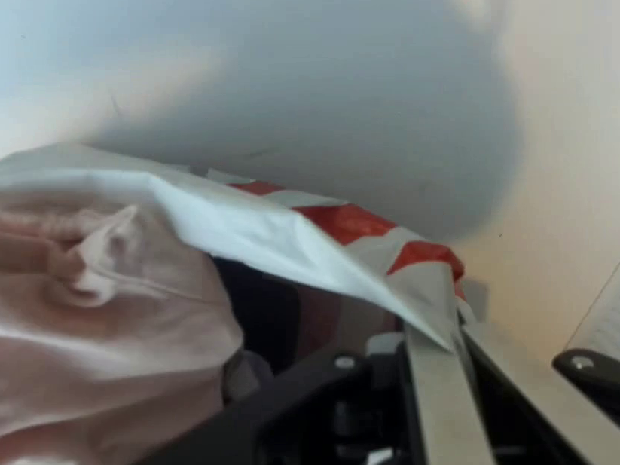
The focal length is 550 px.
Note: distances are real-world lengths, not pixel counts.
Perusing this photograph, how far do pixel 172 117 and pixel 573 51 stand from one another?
0.184 metres

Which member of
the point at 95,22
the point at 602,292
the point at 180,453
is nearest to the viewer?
the point at 180,453

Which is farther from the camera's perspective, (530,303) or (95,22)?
(530,303)

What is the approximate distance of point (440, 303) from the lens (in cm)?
12.9

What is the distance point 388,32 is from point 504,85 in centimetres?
6.0

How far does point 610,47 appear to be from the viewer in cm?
25.0

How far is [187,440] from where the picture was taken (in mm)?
92

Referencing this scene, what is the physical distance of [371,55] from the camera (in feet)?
0.826

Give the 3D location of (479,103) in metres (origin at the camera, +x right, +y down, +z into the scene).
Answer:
(0.080, -0.060, 0.259)

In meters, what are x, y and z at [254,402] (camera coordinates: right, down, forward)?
(-0.010, 0.032, 0.103)

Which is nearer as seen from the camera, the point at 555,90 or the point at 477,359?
the point at 477,359

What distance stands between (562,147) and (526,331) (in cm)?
9.6

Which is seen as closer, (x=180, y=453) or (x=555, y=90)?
(x=180, y=453)

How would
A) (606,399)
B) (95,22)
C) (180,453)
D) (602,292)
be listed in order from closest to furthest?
(180,453) → (606,399) → (95,22) → (602,292)

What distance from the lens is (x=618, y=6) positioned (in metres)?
0.246

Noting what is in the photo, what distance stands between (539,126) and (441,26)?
0.216 feet

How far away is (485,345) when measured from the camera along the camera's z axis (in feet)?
0.415

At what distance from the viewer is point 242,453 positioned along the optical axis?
0.089m

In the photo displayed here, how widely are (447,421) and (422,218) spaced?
191mm

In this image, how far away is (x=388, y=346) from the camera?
13.4 centimetres

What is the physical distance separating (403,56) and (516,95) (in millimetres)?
57

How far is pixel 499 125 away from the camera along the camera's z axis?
26.1cm

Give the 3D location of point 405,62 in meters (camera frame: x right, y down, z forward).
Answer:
(0.044, -0.078, 0.253)
